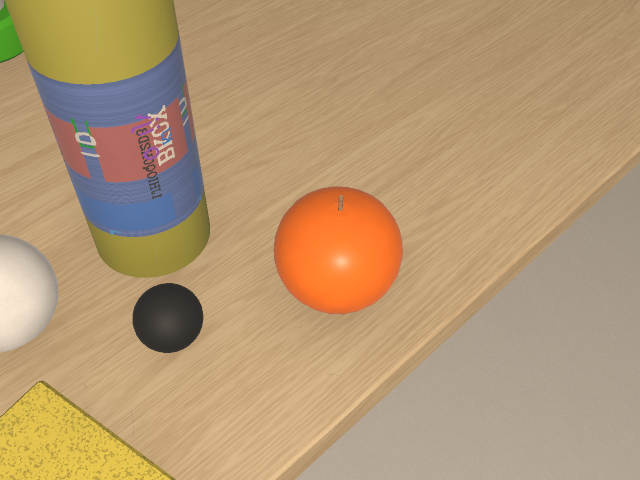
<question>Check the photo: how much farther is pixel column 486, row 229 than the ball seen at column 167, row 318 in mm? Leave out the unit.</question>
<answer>94</answer>
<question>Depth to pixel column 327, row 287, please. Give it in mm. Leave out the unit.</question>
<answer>370</answer>
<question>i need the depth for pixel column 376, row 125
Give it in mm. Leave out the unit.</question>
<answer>530</answer>
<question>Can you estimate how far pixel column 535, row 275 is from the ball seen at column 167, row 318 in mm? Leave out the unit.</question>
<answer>1271</answer>
